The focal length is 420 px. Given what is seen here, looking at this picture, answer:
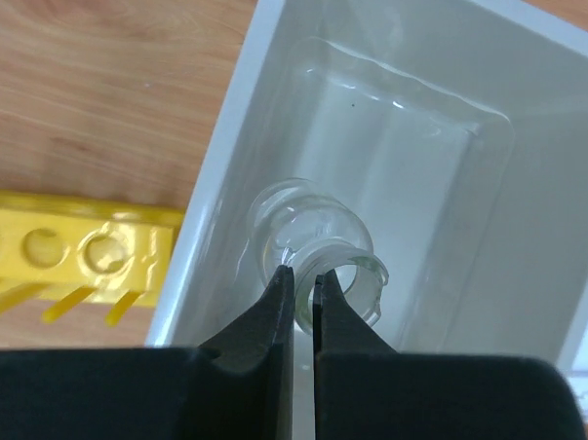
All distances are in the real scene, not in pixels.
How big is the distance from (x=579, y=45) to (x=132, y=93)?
0.946 ft

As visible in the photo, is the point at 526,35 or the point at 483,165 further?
the point at 483,165

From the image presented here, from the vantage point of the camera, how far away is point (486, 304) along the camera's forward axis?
277 mm

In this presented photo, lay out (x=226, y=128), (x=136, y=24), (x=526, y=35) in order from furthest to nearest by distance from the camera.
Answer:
1. (x=136, y=24)
2. (x=526, y=35)
3. (x=226, y=128)

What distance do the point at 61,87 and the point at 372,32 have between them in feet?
0.732

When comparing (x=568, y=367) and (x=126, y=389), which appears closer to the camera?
(x=126, y=389)

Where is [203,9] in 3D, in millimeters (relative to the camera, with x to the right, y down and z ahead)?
(-66, -156, 314)

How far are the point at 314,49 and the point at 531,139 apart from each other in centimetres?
16.4

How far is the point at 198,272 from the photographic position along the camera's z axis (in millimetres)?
183

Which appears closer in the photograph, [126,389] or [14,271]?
[126,389]

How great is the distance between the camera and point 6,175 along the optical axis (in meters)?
0.316

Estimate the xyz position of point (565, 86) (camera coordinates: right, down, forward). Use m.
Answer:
(0.158, -0.078, 0.231)

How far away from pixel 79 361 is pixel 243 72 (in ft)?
0.540

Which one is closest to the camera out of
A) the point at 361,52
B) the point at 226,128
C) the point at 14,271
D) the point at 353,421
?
the point at 353,421

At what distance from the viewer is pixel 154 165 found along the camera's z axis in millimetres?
324

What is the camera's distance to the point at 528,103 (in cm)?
26.8

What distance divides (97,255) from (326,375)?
0.236 m

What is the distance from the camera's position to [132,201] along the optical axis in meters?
0.325

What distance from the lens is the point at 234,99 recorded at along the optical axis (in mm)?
181

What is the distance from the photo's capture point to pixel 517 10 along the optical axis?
0.200 m

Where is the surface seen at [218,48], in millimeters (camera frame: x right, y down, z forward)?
(-56, -129, 319)

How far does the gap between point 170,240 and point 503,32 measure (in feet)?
0.706

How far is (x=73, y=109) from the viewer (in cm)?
31.5
